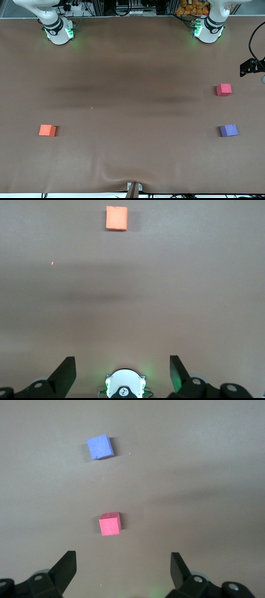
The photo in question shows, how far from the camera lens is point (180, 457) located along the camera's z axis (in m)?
0.535

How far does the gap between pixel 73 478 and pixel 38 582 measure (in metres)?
0.493

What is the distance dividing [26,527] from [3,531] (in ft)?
0.296

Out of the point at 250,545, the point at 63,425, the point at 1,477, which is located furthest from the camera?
the point at 250,545

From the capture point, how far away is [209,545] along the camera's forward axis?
1.999 ft

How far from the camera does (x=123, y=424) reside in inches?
20.14

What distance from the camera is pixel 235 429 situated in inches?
20.23

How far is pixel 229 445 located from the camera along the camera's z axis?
0.525 m

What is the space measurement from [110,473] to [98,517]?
166 mm

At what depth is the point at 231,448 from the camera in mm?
527

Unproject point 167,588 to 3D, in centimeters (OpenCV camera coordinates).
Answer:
(13.9, 36.2, 65.6)

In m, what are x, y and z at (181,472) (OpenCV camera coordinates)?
(0.161, -0.097, 0.546)

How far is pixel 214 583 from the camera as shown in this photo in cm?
64.9

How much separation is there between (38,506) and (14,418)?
0.292 metres

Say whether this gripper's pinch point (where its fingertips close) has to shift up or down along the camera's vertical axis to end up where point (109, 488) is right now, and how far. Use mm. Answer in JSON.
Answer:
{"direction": "up", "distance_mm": 105}

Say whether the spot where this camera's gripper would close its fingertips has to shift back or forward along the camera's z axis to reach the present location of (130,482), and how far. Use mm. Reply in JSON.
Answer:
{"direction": "forward", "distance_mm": 391}

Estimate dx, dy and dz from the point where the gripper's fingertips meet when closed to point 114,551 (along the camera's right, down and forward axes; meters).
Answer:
(-0.064, 0.133, 0.453)

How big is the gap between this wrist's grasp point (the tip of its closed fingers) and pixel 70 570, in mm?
52

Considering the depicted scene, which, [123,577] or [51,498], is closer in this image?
[51,498]

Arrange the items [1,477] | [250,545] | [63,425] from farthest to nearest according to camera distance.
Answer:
1. [250,545]
2. [1,477]
3. [63,425]

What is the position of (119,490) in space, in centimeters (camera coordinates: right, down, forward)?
(-5.0, -3.6, 56.2)

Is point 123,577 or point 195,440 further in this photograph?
point 123,577

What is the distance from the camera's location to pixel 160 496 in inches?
22.27

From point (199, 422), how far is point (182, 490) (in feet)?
0.731

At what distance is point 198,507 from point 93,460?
403mm

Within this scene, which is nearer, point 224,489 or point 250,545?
point 224,489

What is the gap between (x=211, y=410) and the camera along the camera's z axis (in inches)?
19.72
